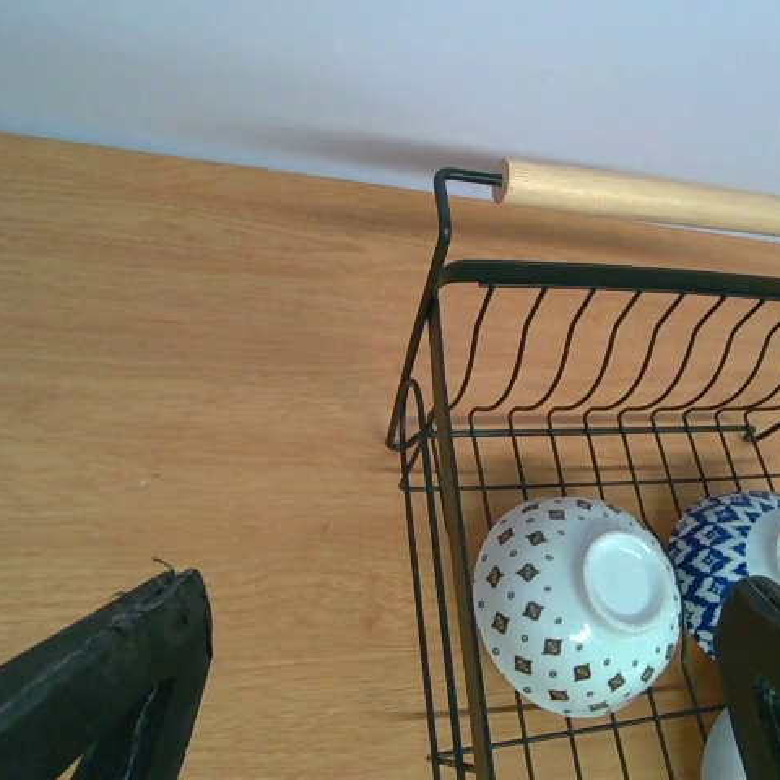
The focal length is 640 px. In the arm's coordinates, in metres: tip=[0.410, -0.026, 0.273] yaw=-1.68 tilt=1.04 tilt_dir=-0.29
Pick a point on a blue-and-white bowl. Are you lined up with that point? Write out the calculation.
Blue-and-white bowl: at (732, 537)
Spot straight below the gripper: (303, 726)
Gap right in the picture ≈ 0.220 m
Gap up in the picture ≈ 0.098 m
Picture right, in the arm's axes = (cos(yaw), sin(yaw)) = (cos(-1.68), sin(-1.68)) = (-0.109, -0.994)
Picture up, in the arm's axes = (-sin(yaw), cos(yaw)) = (0.994, -0.109)
Move = gap right × picture right + gap up × picture up = 0.220 × (-0.109, -0.994) + 0.098 × (0.994, -0.109) = (0.073, -0.229) m
Target = tip + move = (0.410, -0.026) + (0.073, -0.229) = (0.483, -0.255) m
Distance to move = √(0.073² + (-0.229)²) = 0.240 m
Lined up (within 0.02 m)? 0.240 ≥ 0.02, so no
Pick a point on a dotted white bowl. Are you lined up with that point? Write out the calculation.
Dotted white bowl: at (577, 597)
Spot straight below the gripper: (303, 726)
Gap right in the picture ≈ 0.114 m
Gap up in the picture ≈ 0.054 m
Picture right, in the arm's axes = (cos(yaw), sin(yaw)) = (cos(-1.68), sin(-1.68)) = (-0.109, -0.994)
Picture up, in the arm's axes = (-sin(yaw), cos(yaw)) = (0.994, -0.109)
Move = gap right × picture right + gap up × picture up = 0.114 × (-0.109, -0.994) + 0.054 × (0.994, -0.109) = (0.041, -0.119) m
Target = tip + move = (0.410, -0.026) + (0.041, -0.119) = (0.451, -0.145) m
Distance to move = √(0.041² + (-0.119)²) = 0.126 m
Lined up (within 0.02 m)? 0.126 ≥ 0.02, so no
